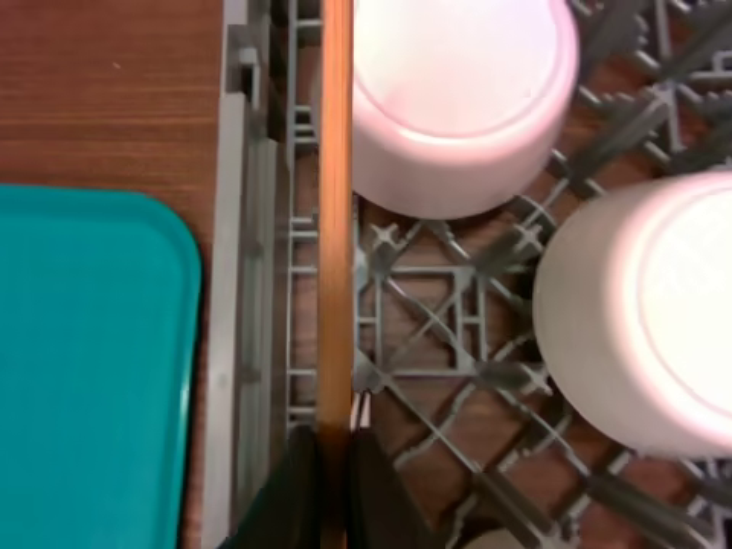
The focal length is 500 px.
From the camera, how far is the surface at column 554, row 272? Answer in a sentence.
Answer:
I'd say 0.209 meters.
Who's farther from the camera here, the thin wooden stick at column 336, row 215 or the surface at column 243, row 154? Answer in a sentence.
Answer:
The surface at column 243, row 154 sits farther back.
Are the camera and the surface at column 121, row 96 less than 0.5 meters apart? Return a boolean.
Answer:
True
What is the distance between the camera and the surface at column 206, row 177? Tell me briefly.
Answer:
About 0.284 meters from the camera.
What's the camera depth reading for the surface at column 729, row 282? Answer in a sentence.
Answer:
That's 0.175 meters.
Tell me if the surface at column 32, row 395 is nearer to the camera than 0.11 meters. Return a boolean.
Answer:
False
The surface at column 417, row 252 is how far from the camera? Tell me briefly.
Answer:
Close to 0.273 meters.
Measure the surface at column 32, row 395 to the thin wooden stick at column 336, row 215, straight line. Tell me briefly.
Answer:
Best guess: 0.254 meters.
